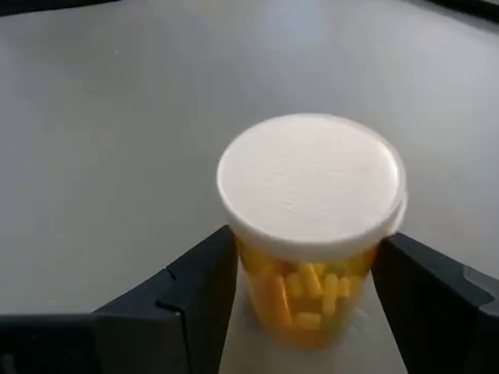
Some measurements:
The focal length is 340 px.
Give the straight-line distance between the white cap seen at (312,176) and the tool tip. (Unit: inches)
1.5
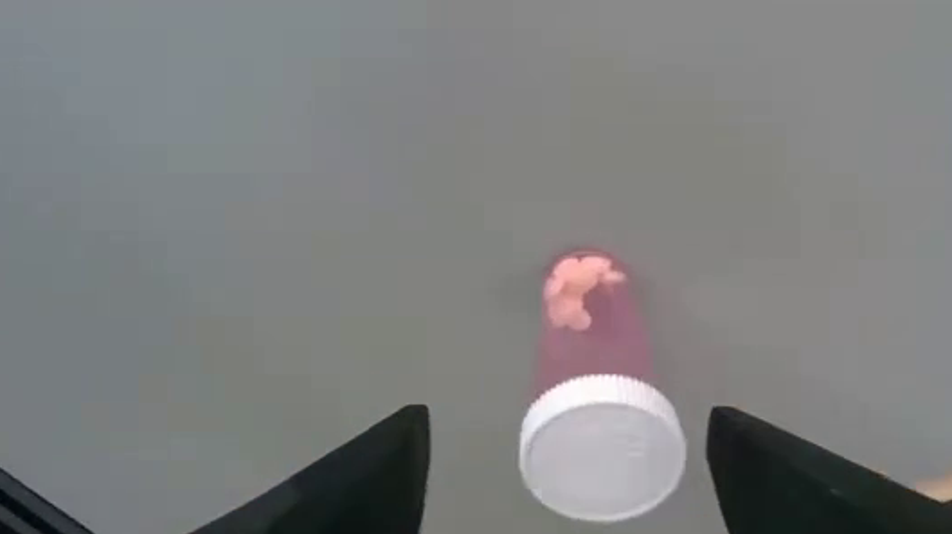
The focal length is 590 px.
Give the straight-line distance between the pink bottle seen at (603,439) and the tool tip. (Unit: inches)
0.9
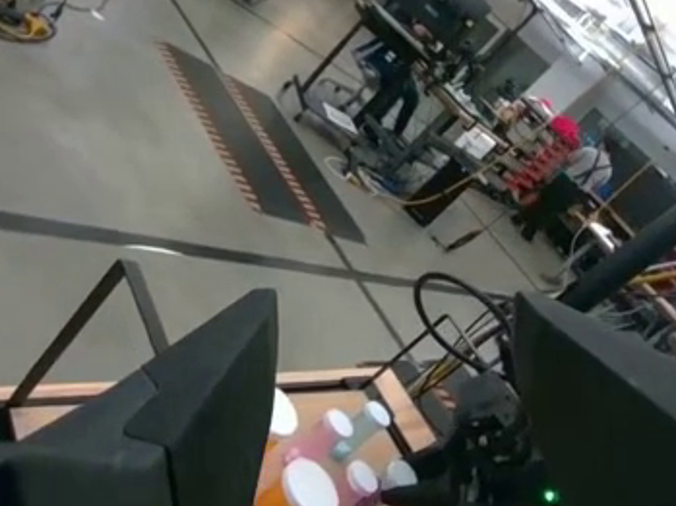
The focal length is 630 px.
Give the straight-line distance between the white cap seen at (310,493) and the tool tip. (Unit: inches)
14.3
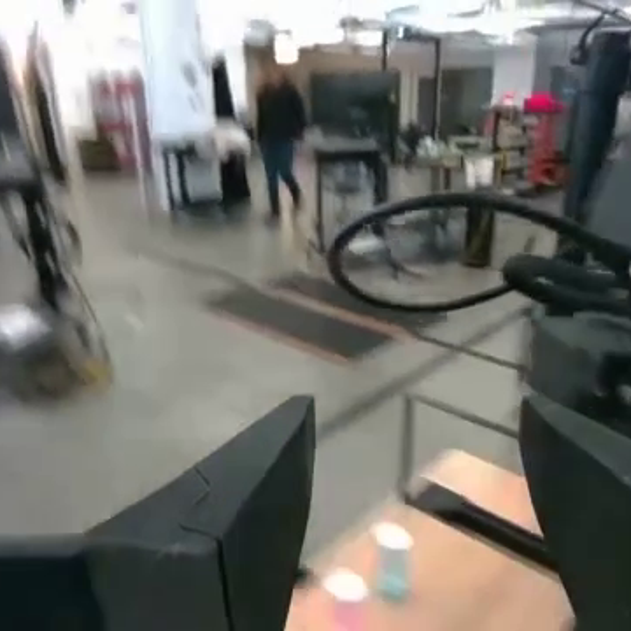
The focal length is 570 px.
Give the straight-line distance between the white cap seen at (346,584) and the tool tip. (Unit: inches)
14.8
